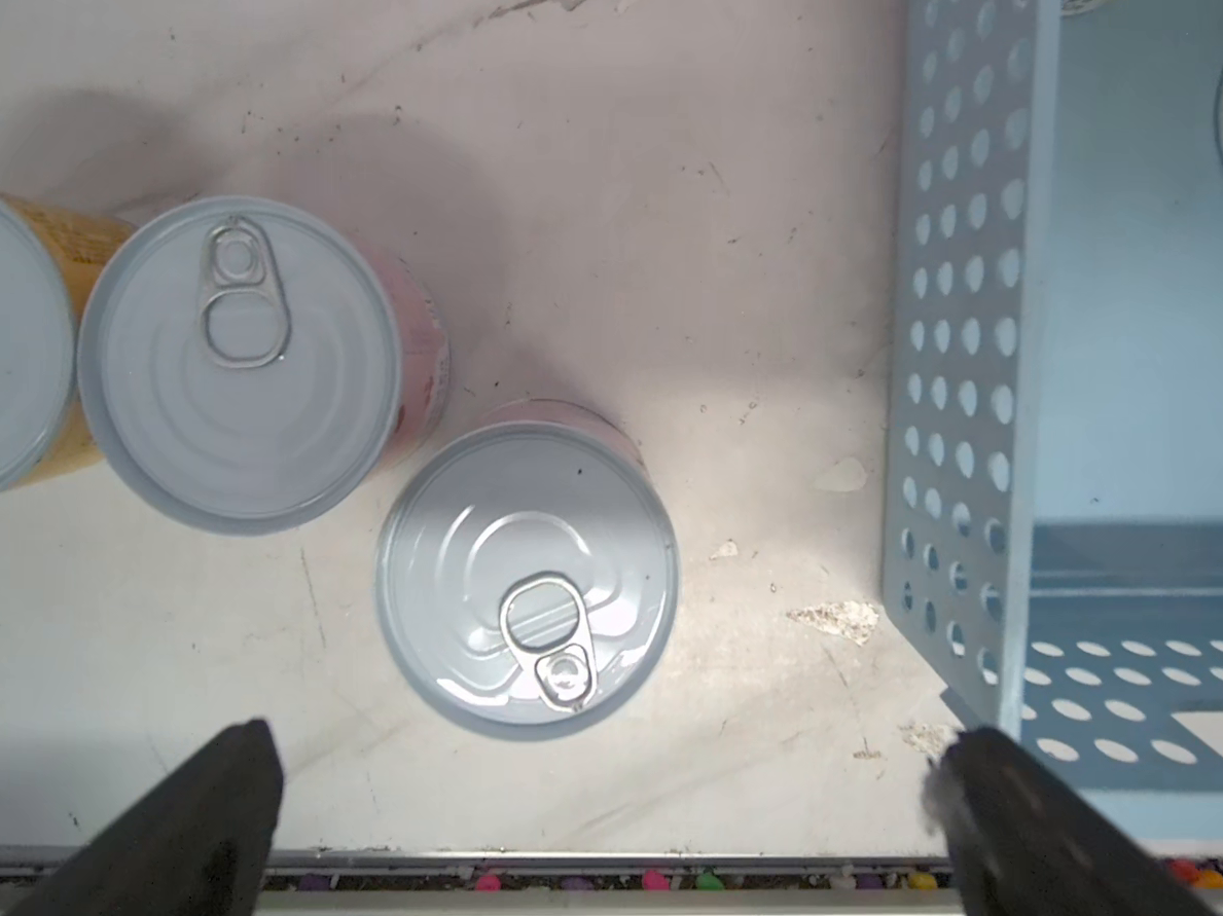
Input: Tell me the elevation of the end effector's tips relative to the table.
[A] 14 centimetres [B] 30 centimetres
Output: A
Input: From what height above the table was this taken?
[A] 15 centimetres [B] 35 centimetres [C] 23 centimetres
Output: C
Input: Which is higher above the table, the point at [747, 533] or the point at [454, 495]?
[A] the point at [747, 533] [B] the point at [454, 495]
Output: B
